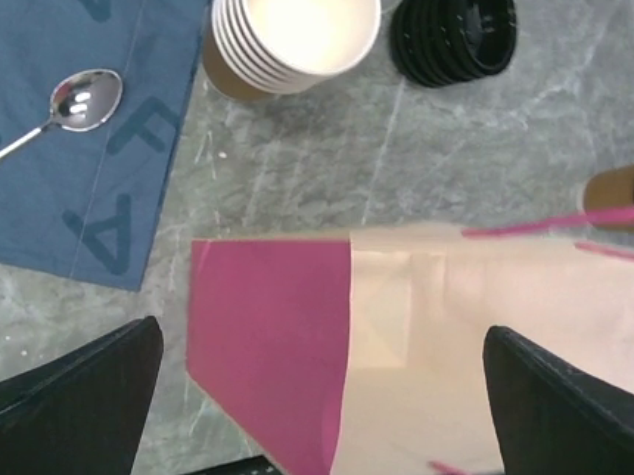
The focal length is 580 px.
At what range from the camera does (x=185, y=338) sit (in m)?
0.464

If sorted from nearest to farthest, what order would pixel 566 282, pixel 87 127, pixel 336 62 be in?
pixel 566 282
pixel 336 62
pixel 87 127

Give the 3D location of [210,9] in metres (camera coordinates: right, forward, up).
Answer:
(-0.084, 0.467, 0.179)

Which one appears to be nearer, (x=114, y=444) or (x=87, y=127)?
(x=114, y=444)

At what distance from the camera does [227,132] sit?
1.570ft

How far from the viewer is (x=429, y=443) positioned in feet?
0.780

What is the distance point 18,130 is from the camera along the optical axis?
16.32 inches

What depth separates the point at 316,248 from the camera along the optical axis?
0.810 ft

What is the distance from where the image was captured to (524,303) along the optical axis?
0.839 ft

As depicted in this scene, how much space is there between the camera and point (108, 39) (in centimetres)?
43.5

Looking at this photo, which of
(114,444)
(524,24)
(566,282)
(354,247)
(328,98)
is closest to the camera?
(114,444)

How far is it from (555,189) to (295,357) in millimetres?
471

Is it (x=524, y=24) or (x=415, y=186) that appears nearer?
(x=415, y=186)

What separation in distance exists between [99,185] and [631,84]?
0.607 metres

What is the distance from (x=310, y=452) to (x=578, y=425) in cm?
16.5

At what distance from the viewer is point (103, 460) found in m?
0.115

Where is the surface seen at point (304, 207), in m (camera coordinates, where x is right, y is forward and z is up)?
(-0.010, 0.506, 0.026)

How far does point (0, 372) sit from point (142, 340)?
33.8 centimetres

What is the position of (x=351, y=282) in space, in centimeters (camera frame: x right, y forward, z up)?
(1.3, 22.1, -1.7)

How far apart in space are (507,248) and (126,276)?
29.8cm

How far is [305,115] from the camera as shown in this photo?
0.507m

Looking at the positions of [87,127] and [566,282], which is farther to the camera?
[87,127]

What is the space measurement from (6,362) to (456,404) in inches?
12.94
